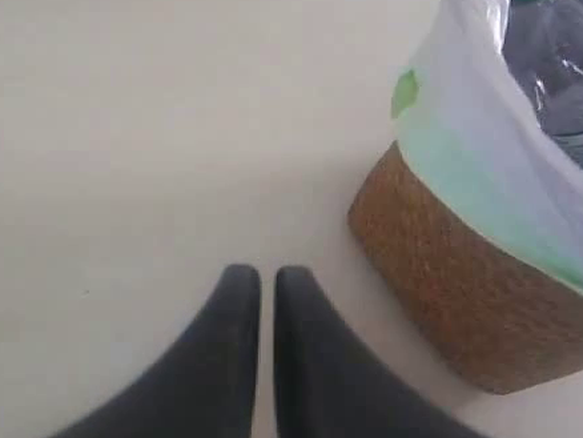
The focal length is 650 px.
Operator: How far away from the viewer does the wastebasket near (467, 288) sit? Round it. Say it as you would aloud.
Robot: forty centimetres
